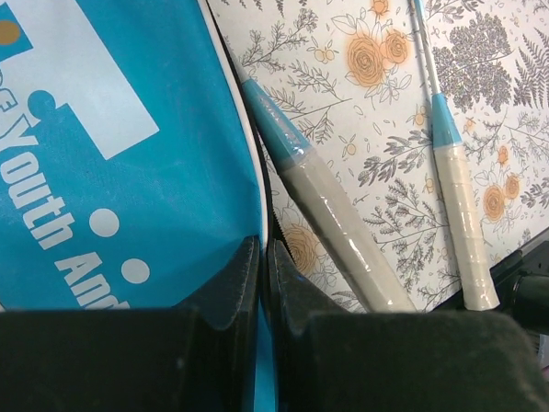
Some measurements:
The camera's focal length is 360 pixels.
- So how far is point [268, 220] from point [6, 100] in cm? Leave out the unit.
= 11.9
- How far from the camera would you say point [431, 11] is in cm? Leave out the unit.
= 34.4
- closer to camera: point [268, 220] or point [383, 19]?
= point [268, 220]
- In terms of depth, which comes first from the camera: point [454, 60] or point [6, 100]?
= point [6, 100]
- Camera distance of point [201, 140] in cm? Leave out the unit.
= 14.9
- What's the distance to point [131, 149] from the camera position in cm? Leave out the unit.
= 14.9
